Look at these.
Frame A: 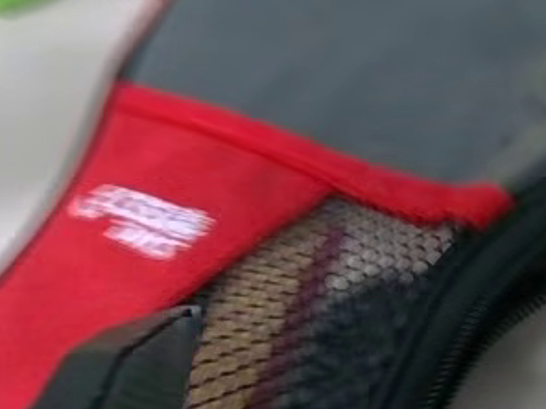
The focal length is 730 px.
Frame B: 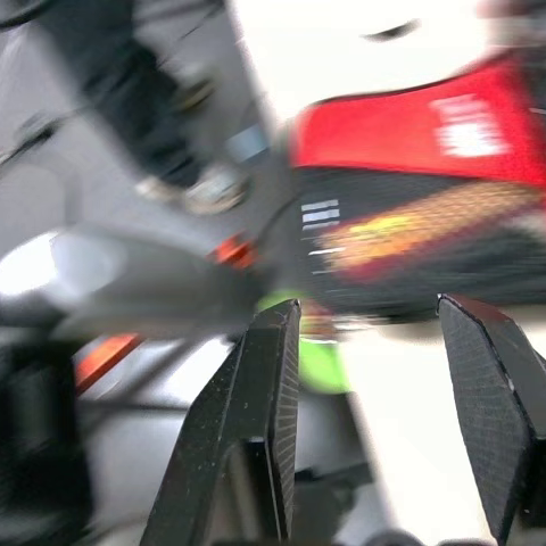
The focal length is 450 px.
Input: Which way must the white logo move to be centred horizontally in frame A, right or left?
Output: Right
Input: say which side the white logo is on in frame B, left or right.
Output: Right
